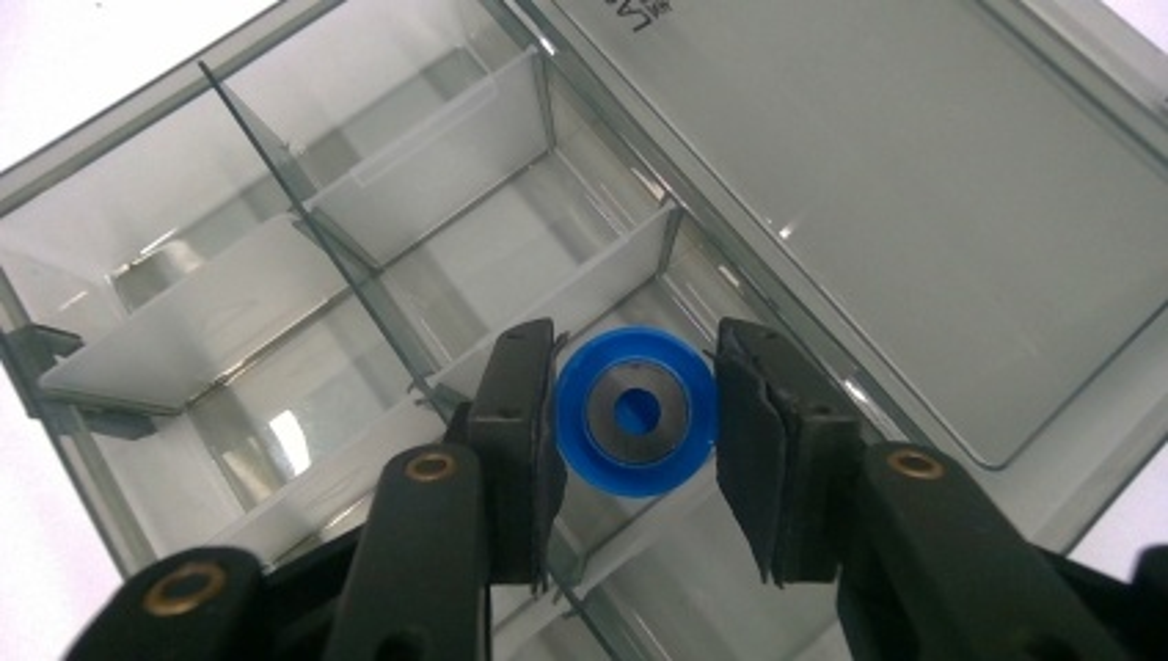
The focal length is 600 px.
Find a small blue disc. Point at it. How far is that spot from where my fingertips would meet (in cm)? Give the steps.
Where the fingertips would meet: at (630, 365), depth ~ 11.2 cm
Small blue disc: at (588, 431), depth ~ 9.4 cm
Forward = object depth - fingertip depth = 9.4 - 11.2 = -1.8 cm
Right of the fingertips ~ -0.8 cm
Down from the fingertips ~ 0.9 cm
Distance = sqrt(forward**2 + right**2 + down**2) = sqrt((-1.8)**2 + (-0.8)**2 + 0.9**2) = 2.2 cm
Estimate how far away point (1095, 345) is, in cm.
15.0
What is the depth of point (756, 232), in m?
0.161
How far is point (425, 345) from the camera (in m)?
0.161
